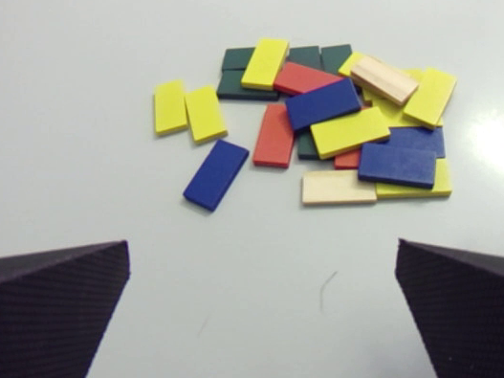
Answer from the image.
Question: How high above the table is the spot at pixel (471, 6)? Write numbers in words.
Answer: Zero millimetres

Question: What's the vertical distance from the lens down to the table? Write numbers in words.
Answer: Two hundred fifteen millimetres

